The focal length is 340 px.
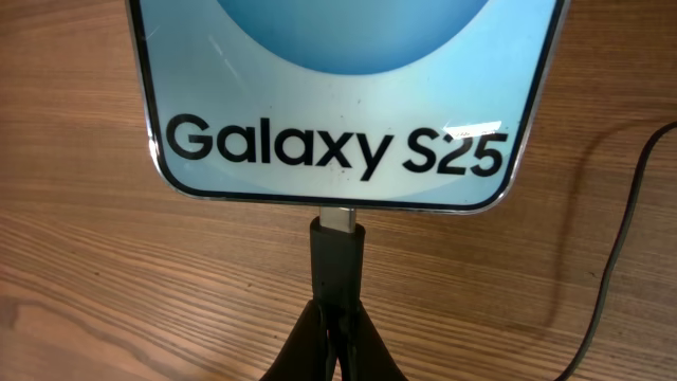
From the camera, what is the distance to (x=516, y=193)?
0.835 feet

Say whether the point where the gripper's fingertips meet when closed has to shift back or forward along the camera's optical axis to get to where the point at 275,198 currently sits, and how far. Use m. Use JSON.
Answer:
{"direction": "back", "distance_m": 0.029}

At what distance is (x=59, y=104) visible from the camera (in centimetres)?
40.1

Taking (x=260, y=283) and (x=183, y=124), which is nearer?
(x=183, y=124)

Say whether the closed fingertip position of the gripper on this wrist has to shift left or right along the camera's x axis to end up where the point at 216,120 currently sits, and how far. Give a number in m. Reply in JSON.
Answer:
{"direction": "left", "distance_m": 0.021}

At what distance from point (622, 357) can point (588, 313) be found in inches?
1.35

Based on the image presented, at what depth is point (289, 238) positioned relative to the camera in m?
0.312

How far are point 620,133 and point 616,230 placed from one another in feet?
0.219

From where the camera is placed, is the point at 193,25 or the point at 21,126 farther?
the point at 21,126

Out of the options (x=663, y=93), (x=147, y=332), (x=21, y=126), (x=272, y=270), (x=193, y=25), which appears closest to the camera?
(x=193, y=25)

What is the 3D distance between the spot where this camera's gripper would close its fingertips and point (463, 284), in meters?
0.203

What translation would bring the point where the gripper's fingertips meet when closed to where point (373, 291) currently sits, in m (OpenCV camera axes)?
(0.033, 0.051, 0.194)

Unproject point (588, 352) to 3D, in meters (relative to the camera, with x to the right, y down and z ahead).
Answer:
(0.181, 0.117, 0.242)

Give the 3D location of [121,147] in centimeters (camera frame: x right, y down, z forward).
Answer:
(-23.4, -4.6, 37.2)

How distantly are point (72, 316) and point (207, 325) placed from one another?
19.2 centimetres

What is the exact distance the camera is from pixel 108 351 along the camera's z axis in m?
0.385

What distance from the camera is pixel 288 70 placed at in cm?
5.6

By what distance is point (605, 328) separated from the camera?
0.784 ft

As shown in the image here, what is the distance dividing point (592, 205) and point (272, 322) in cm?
27.7

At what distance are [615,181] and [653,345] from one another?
11.3 cm

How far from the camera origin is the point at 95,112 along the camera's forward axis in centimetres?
38.3

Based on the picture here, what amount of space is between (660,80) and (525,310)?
0.181 m

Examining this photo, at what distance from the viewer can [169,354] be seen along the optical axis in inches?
14.08

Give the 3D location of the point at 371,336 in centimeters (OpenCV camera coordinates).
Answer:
(0.8, 3.0, 7.0)

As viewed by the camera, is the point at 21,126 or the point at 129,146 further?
the point at 21,126

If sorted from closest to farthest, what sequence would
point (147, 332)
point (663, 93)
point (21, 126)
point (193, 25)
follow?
point (193, 25)
point (663, 93)
point (147, 332)
point (21, 126)

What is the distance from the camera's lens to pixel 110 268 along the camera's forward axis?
14.97 inches
